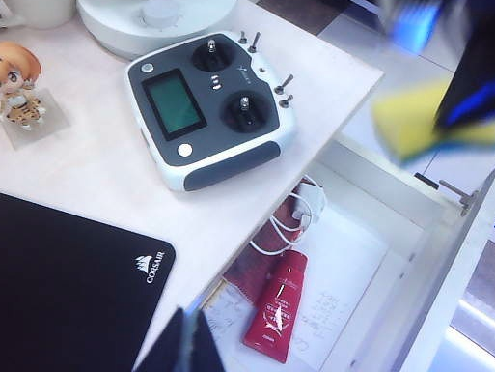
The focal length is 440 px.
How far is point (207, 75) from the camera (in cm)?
46.5
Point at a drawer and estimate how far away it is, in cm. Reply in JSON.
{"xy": [455, 266], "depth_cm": 43.8}
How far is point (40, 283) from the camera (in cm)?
37.6
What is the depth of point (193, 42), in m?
0.497
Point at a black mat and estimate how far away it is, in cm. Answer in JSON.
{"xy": [22, 275], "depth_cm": 37.9}
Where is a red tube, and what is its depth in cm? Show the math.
Location: (278, 306)
Opposite edges: (263, 353), (302, 253)
Apparent size = sqrt((302 - 263)**2 + (353 - 253)**2) = 107 px
True size ~ 12.4 cm
Depth = focal length * true size / apparent size = 440 * 12.4 / 107 = 51.0 cm
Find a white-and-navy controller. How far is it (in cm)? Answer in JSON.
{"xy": [209, 106], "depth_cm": 44.2}
